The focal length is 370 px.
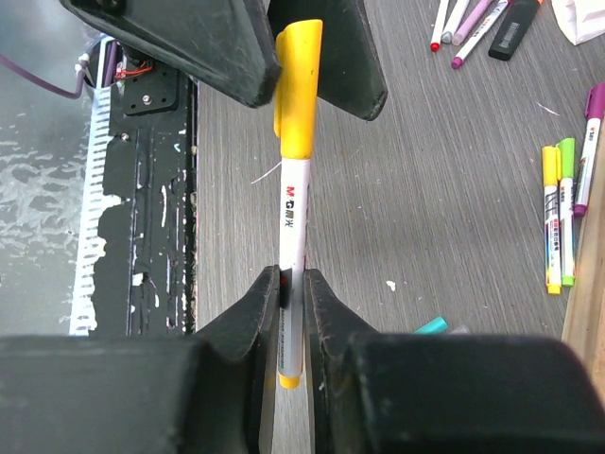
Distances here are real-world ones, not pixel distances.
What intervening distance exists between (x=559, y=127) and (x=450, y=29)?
0.516ft

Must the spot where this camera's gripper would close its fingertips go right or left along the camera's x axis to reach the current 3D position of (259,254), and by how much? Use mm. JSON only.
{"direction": "left", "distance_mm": 36}

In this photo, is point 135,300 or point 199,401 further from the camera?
point 135,300

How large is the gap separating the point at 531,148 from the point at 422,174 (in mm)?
108

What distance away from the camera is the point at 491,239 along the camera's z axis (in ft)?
1.120

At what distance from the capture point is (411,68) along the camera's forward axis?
413mm

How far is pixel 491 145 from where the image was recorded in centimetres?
37.0

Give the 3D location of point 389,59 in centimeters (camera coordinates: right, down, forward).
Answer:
(10.6, -19.7, 42.2)

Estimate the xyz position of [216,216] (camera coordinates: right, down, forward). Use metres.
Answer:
(-0.086, -0.016, 0.396)

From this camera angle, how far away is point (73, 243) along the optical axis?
0.412m

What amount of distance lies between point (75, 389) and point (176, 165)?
1.375ft

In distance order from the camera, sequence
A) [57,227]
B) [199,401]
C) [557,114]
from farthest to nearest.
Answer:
[57,227] → [557,114] → [199,401]

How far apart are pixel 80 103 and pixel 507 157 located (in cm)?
51.0

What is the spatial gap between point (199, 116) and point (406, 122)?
237 millimetres

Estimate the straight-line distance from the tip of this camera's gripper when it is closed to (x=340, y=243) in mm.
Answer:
219

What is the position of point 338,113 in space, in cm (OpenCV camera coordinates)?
(4.6, -13.0, 41.0)

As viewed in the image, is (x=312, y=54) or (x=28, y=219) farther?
(x=28, y=219)

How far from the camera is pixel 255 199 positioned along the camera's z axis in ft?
1.294

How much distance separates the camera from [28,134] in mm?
473

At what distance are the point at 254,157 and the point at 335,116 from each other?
99mm

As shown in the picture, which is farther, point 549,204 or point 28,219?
point 28,219

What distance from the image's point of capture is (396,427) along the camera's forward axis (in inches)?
1.17

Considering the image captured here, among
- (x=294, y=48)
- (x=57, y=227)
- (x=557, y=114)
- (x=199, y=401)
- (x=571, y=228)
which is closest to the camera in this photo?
(x=199, y=401)

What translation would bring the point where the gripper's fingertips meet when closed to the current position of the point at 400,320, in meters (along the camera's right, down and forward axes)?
(0.095, 0.062, 0.183)

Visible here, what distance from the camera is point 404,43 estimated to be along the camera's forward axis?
42.5 centimetres

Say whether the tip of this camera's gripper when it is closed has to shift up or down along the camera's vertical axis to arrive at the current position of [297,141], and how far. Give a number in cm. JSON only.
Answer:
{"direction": "up", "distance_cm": 4.7}

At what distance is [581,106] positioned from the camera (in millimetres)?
366
